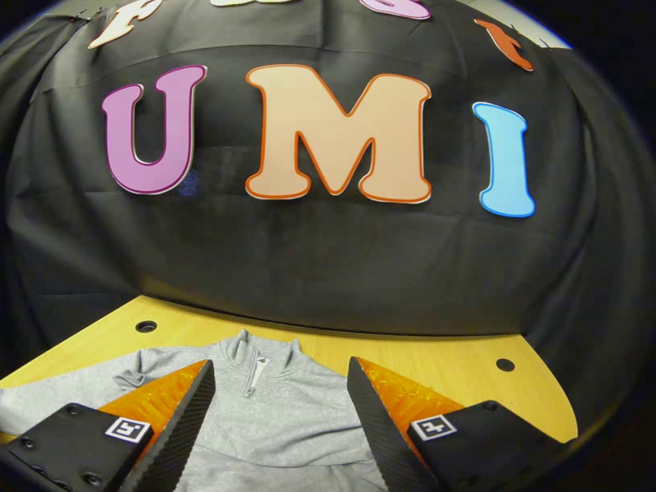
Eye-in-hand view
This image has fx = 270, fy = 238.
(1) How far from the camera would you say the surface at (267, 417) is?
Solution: Estimated at 316 mm.
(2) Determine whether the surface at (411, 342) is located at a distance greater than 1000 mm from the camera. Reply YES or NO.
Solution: NO
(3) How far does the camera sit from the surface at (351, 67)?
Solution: Roughly 427 mm.
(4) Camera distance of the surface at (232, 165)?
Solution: About 479 mm from the camera.
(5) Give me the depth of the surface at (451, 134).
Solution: The depth is 479 mm.
